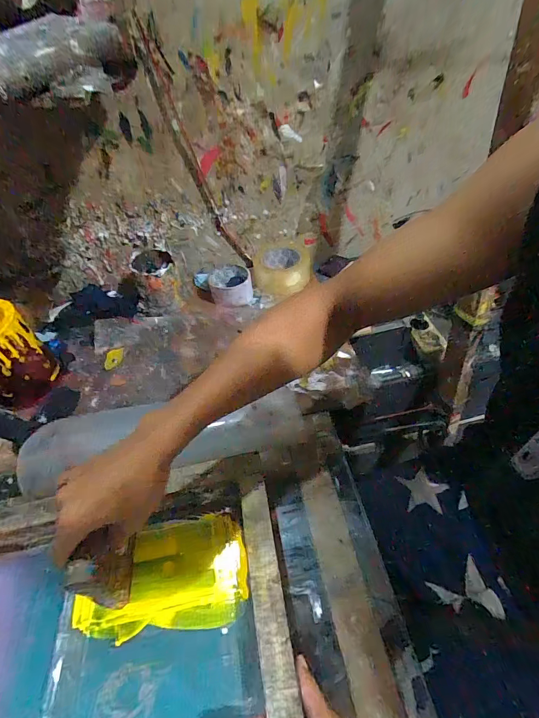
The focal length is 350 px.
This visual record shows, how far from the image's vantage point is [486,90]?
0.59 meters

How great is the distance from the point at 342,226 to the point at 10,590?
0.79 meters

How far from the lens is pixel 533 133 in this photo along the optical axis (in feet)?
1.38

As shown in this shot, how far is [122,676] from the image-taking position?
326 millimetres

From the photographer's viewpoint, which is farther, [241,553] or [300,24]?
[300,24]

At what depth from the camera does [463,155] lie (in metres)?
0.68

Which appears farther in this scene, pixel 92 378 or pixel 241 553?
pixel 92 378

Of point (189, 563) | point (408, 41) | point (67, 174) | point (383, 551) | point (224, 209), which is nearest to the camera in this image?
point (189, 563)

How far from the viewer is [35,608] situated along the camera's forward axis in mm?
360

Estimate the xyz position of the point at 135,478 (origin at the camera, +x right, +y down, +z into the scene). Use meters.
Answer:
(-0.115, 0.102, 0.298)

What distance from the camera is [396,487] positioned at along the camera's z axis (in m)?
0.47

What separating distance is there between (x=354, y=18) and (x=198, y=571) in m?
0.75

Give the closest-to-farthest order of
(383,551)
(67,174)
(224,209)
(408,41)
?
(383,551)
(408,41)
(67,174)
(224,209)

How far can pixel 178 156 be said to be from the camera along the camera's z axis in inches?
24.41

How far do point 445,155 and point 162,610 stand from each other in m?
0.85

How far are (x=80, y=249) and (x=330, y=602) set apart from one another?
2.356 feet

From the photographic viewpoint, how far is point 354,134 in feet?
2.03

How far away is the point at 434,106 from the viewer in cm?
59.9

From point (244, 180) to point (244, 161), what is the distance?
3.5 cm

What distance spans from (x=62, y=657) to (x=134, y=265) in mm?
572

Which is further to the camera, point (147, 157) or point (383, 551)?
point (147, 157)

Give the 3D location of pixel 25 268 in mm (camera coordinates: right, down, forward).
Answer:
(-483, -179, 692)

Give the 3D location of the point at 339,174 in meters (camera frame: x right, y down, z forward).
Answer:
(0.133, -0.352, 0.666)
